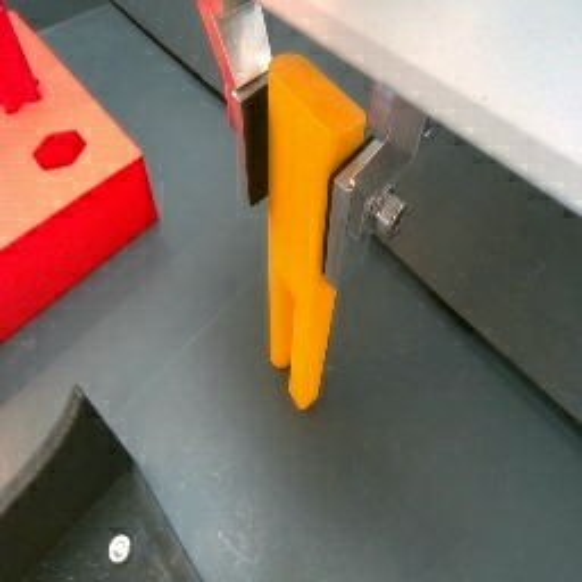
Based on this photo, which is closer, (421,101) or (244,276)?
(421,101)

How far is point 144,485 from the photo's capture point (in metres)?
0.19

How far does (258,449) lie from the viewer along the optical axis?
21.3cm

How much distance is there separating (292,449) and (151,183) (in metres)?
0.21

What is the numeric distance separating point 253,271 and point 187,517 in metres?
0.13

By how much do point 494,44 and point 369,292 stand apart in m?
0.21

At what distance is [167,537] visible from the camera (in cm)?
18.3

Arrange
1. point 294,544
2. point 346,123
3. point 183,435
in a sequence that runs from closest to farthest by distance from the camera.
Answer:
point 346,123, point 294,544, point 183,435

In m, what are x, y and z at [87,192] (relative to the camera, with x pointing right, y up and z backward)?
(-0.131, 0.050, -0.235)

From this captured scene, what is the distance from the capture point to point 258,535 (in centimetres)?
19.2

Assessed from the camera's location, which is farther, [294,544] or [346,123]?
[294,544]

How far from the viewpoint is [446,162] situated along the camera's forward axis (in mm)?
254

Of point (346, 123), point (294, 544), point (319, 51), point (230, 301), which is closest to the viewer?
point (346, 123)

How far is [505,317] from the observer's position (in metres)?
0.24

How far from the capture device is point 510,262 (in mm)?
234

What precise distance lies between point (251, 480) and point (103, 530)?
7.9 cm

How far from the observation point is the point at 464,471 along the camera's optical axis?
0.691 ft

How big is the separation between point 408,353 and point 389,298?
35mm

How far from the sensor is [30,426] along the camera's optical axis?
21.3 centimetres

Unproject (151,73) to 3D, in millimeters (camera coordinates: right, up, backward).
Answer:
(-147, 181, -390)

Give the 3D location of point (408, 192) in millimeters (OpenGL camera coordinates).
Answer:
(94, 56, -268)

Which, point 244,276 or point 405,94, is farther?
point 244,276
